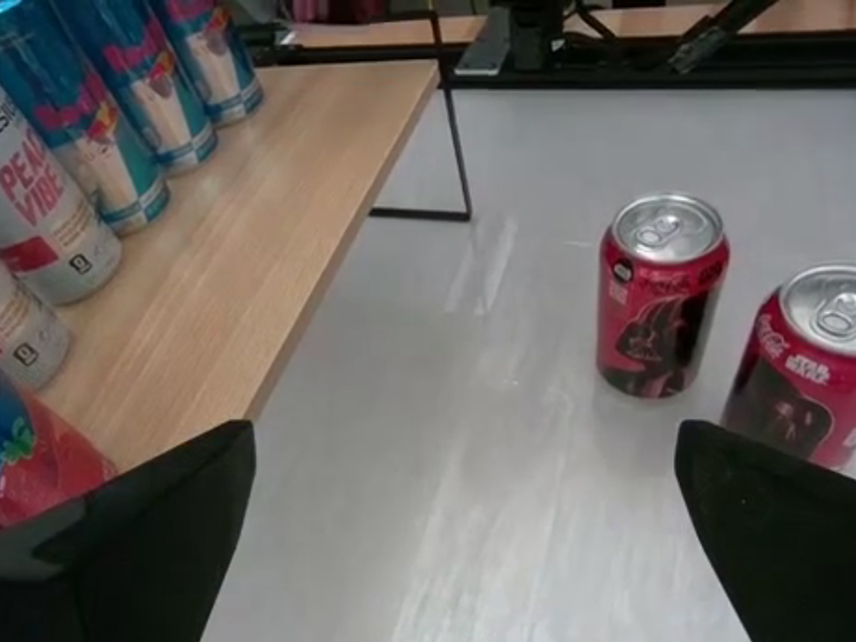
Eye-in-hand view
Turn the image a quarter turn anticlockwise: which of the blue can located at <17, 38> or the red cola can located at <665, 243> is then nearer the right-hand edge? the red cola can
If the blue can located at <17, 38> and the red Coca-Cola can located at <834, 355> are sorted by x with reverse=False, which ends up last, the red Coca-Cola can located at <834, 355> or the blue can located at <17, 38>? the red Coca-Cola can
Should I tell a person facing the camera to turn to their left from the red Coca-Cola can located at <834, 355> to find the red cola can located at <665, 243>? no
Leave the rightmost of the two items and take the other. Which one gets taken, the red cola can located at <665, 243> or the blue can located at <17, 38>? the blue can
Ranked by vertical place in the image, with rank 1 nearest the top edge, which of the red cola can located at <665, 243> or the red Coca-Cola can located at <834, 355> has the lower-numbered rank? the red cola can
